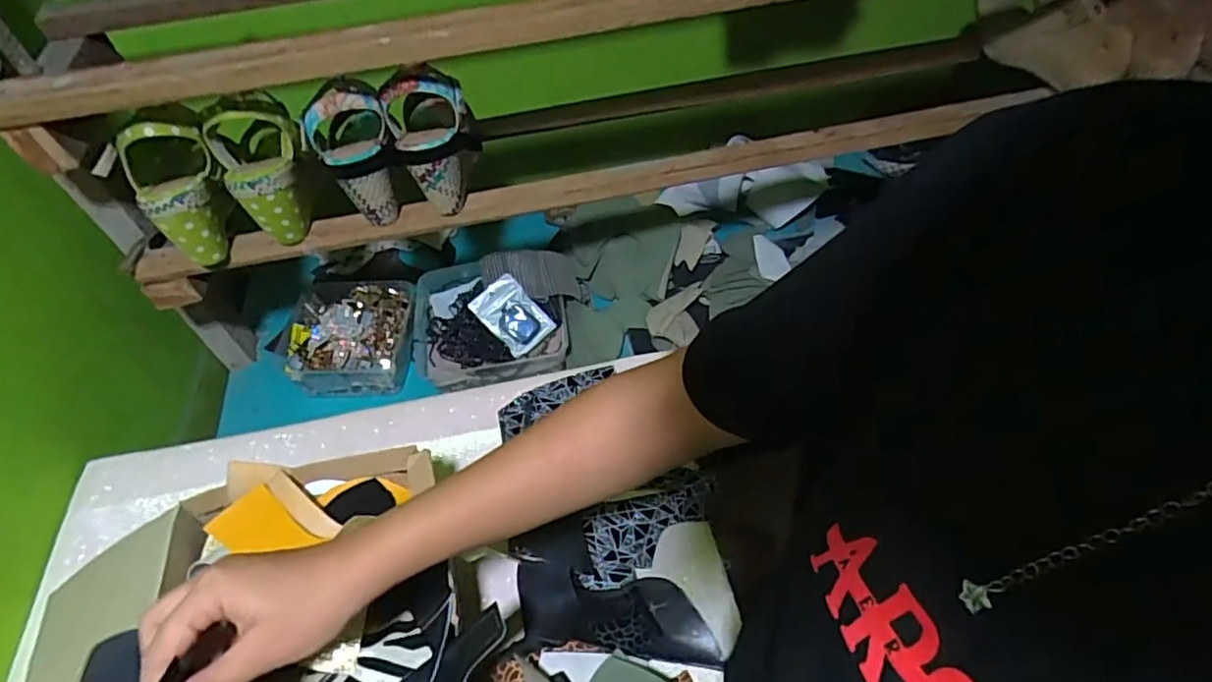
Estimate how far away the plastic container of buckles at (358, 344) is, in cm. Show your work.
Edge pixels: (287, 340), (411, 340)
Physical size across the line of sight ≈ 17.1 cm
Size in pixels = 411 - 287 = 124 px
Focal length ≈ 630 px
Depth = focal length · physical size / size in pixels = 630 · 17.1 / 124 = 86.9 cm
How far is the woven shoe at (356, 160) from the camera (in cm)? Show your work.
Edge pixels: (333, 77), (380, 227)
Physical size across the line of sight ≈ 16.3 cm
Size in pixels = √((380 - 333)² + (227 - 77)²) = 157 px
Depth = focal length · physical size / size in pixels = 630 · 16.3 / 157 = 65.4 cm
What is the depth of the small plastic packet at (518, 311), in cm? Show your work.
Edge pixels: (486, 287), (538, 344)
Physical size across the line of sight ≈ 10.1 cm
Size in pixels = √((538 - 486)² + (344 - 287)²) = 77 px
Depth = focal length · physical size / size in pixels = 630 · 10.1 / 77 = 82.6 cm
